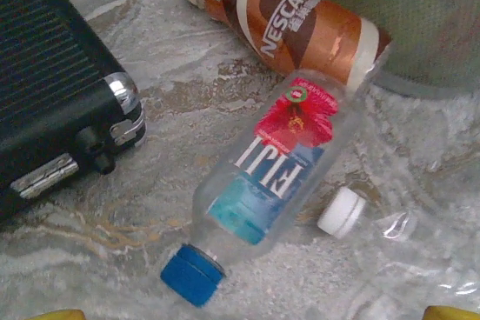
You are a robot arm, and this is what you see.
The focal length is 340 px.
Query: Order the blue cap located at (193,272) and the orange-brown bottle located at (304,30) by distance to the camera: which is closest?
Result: the blue cap
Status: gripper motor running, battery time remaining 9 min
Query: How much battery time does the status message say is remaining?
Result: 9 min
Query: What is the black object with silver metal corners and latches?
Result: It is a hard carrying case.
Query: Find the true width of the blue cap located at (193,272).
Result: 2.9 cm
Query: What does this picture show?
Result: It shows a few drink bottles lying on a marbled grey surface beside a black case with metal fittings.
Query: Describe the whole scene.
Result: Several plastic bottles lie on a grey, marble-patterned surface, including a Fiji water bottle, a brown Nescafé bottle and a clear one with a white cap. A black case with silver fittings sits on the left, and a greenish-grey mesh-like object is at the upper right. Two yellow tips peek in along the bottom edge.
